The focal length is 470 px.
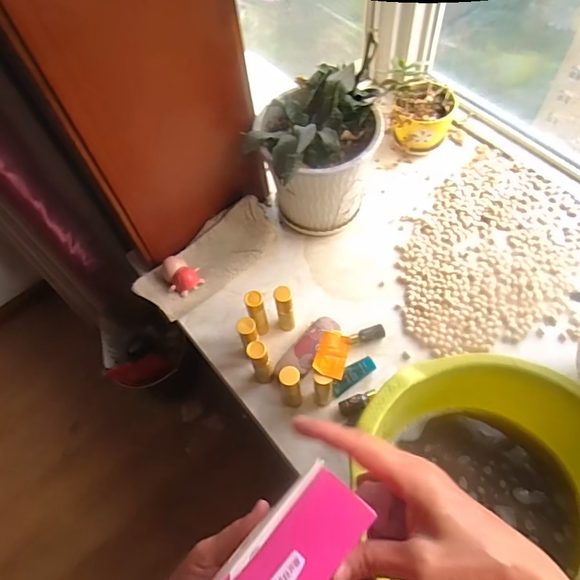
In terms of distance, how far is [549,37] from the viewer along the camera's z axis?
115.0 centimetres

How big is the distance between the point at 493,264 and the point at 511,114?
22.34 inches

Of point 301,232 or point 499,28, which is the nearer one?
point 301,232

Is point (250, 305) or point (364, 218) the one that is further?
point (364, 218)

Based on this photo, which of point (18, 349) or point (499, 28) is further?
point (18, 349)

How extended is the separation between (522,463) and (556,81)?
96.2 centimetres

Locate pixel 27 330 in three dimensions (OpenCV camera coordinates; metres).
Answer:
(-0.900, 0.138, 1.609)

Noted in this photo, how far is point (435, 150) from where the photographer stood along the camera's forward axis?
1110mm

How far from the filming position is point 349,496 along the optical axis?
0.962 feet

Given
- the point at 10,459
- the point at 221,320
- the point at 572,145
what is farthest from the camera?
the point at 10,459

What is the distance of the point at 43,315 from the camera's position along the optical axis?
1610mm

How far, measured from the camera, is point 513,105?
1.27 meters

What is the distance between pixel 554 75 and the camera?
1173 mm

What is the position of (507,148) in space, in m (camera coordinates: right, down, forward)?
(0.524, -0.341, 1.129)

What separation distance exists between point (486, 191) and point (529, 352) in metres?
0.38

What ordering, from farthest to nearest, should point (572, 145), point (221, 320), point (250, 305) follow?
point (572, 145)
point (221, 320)
point (250, 305)

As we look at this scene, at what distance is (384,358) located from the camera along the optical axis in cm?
87.3

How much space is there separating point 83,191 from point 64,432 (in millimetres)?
833

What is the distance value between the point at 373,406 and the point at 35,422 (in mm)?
1379

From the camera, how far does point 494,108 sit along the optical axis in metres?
1.30

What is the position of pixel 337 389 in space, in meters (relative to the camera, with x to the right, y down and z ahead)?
(0.087, 0.181, 0.852)

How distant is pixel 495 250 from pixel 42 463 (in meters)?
1.52

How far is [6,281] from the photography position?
66.38 inches
